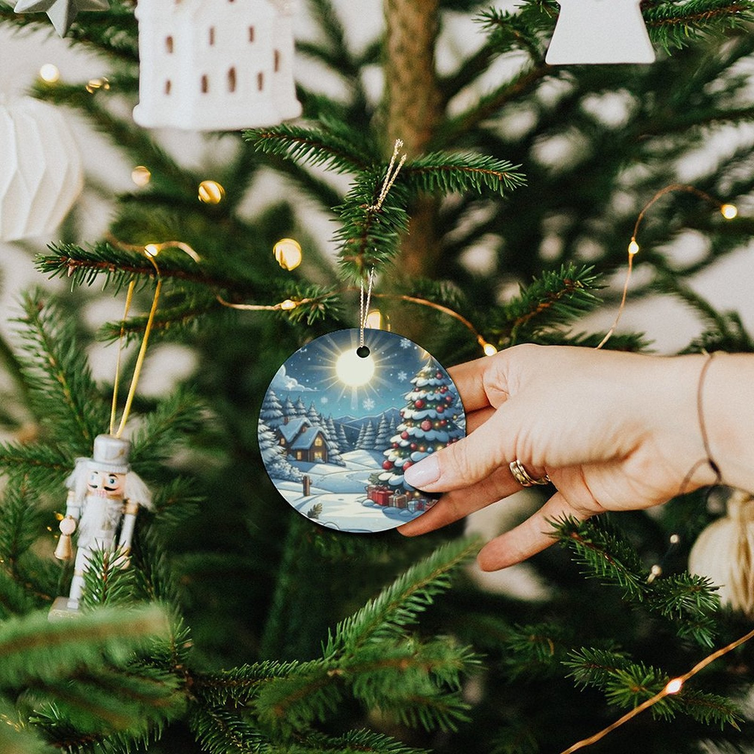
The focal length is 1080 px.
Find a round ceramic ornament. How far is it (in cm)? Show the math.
Pixel: (356, 428)
Edge pixels: (302, 514), (411, 341)
Size in the image = sqrt((411 - 302)^2 + (514 - 341)^2) = 204 px
Physical size ≈ 8.2 cm
Distance = focal length * physical size / size in the image = 1080 * 8.2 / 204 = 43.4 cm
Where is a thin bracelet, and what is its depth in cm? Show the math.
Pixel: (703, 431)
Edge pixels: (707, 354), (710, 488)
Size in the image = sqrt((710 - 707)^2 + (488 - 354)^2) = 134 px
Physical size ≈ 5.0 cm
Distance = focal length * physical size / size in the image = 1080 * 5.0 / 134 = 40.3 cm
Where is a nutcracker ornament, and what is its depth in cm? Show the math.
Pixel: (99, 511)
Edge pixels: (69, 612), (121, 439)
Size in the image = sqrt((121 - 69)^2 + (612 - 439)^2) = 181 px
Physical size ≈ 6.9 cm
Distance = focal length * physical size / size in the image = 1080 * 6.9 / 181 = 41.2 cm
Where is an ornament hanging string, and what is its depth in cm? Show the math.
Pixel: (139, 356)
Edge pixels: (116, 436), (152, 255)
Size in the image = sqrt((152 - 116)^2 + (436 - 255)^2) = 185 px
Physical size ≈ 7.5 cm
Distance = focal length * physical size / size in the image = 1080 * 7.5 / 185 = 43.8 cm
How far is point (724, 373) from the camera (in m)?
0.399
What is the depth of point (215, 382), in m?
0.569
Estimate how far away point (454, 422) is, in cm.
43.4
